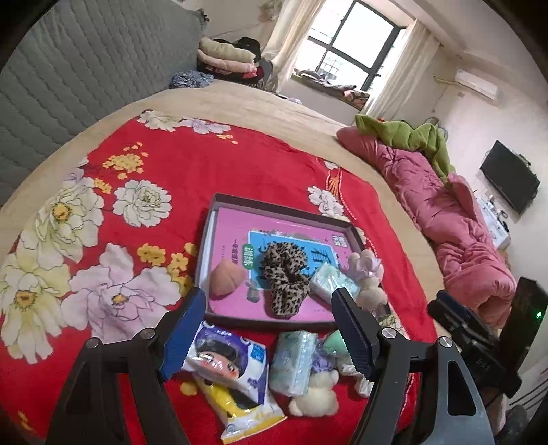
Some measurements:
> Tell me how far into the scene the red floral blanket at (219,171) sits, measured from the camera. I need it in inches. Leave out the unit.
17.4
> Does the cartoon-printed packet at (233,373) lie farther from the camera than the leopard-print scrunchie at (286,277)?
no
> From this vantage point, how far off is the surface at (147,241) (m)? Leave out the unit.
0.265
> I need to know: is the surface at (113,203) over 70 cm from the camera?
no
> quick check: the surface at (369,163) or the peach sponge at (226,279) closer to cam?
peach sponge at (226,279)
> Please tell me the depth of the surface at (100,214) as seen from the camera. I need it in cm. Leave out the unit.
24.6
